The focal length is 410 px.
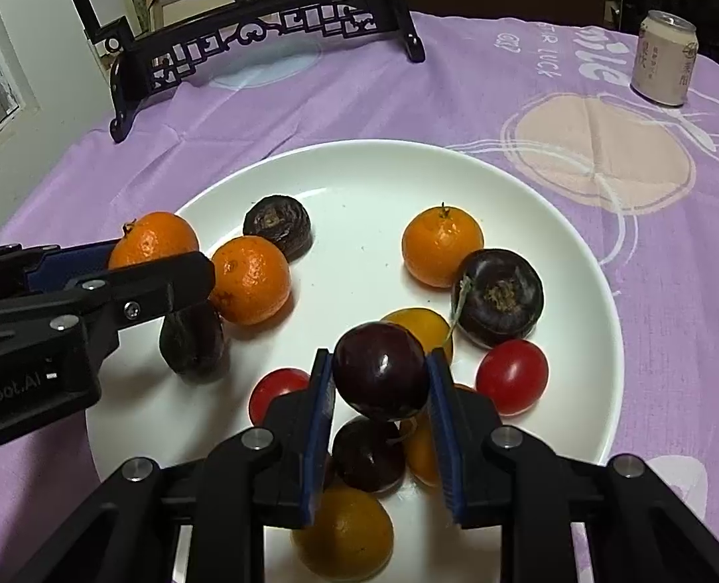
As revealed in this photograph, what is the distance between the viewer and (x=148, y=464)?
6.9 cm

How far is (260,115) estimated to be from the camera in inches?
14.49

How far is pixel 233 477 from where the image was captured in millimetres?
68

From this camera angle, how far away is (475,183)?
0.218m

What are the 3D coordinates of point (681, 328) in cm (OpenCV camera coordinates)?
(16.9, 2.4, 16.6)

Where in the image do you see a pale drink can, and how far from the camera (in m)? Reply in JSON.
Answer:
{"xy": [664, 58], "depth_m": 0.252}

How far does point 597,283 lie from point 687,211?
0.134 metres

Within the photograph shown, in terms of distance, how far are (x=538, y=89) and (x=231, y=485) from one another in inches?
15.35

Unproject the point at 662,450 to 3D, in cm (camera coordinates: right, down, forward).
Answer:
(13.4, 7.6, 13.7)

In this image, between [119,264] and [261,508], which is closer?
[261,508]

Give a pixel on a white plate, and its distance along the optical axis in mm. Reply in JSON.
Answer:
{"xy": [575, 250], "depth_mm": 173}

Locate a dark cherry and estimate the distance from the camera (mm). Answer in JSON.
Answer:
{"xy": [383, 370], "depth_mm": 109}

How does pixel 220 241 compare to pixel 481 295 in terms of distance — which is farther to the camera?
pixel 220 241

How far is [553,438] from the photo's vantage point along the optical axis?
0.142 metres

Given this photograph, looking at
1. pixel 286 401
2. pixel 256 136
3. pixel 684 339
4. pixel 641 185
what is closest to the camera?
pixel 286 401

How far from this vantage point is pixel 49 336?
0.061 meters

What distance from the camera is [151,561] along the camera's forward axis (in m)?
0.053

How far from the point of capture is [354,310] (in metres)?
0.208

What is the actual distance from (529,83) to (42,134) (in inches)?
53.49

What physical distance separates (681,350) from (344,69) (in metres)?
0.414
